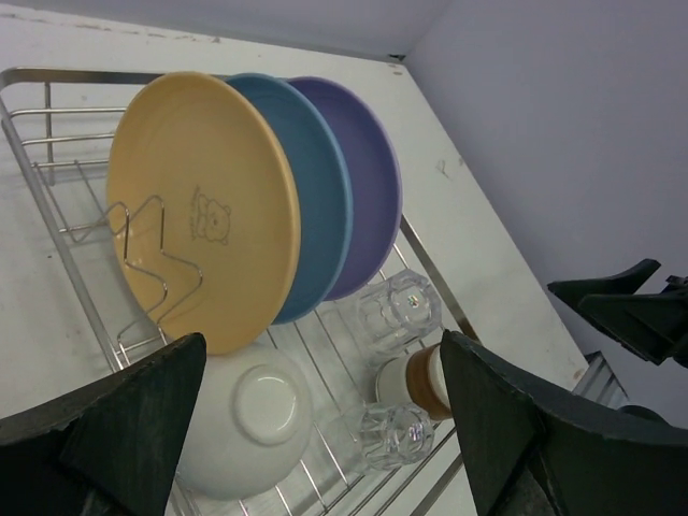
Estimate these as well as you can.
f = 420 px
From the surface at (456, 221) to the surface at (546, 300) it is 24.4 cm.
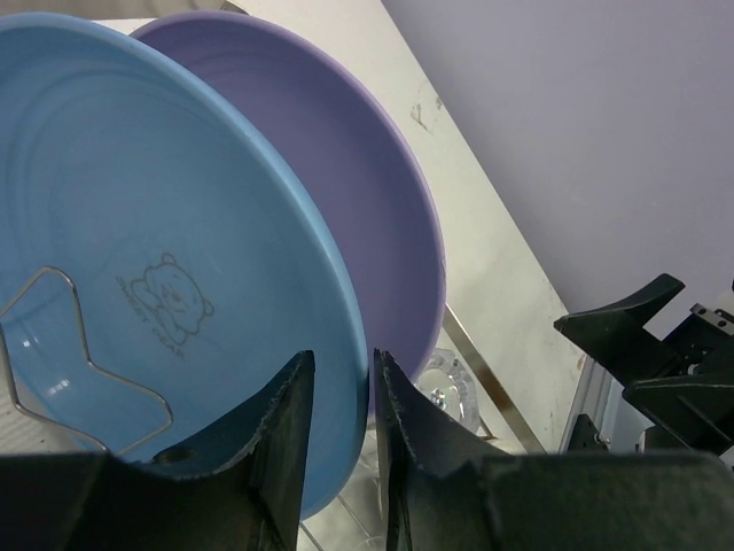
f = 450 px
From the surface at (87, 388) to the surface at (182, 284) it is 8.8 cm.
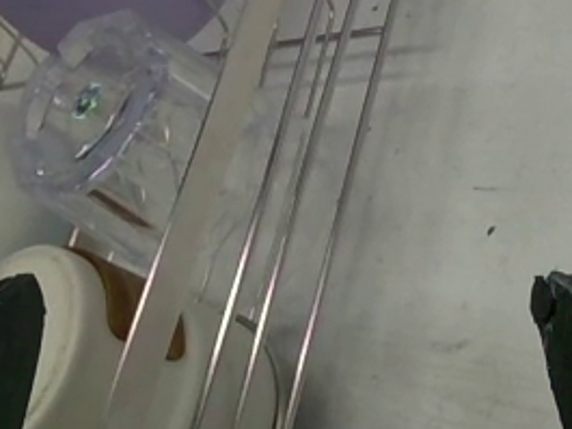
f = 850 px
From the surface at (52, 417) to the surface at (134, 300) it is 3.9 cm.
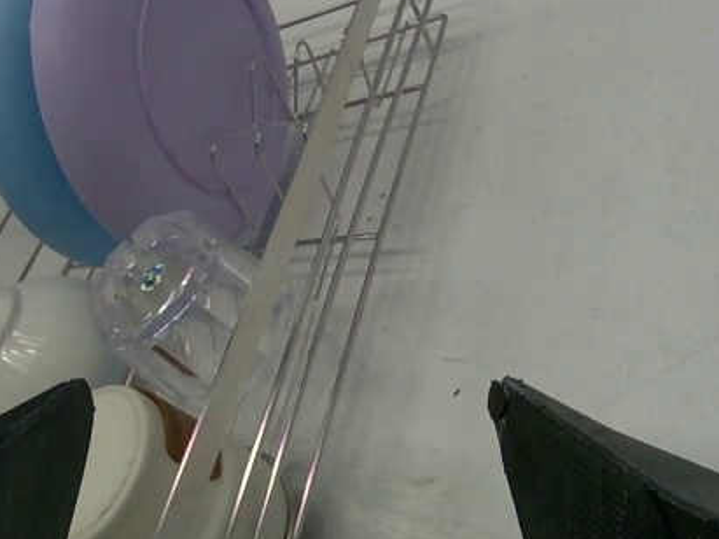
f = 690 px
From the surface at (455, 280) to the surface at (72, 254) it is 21.2 cm.
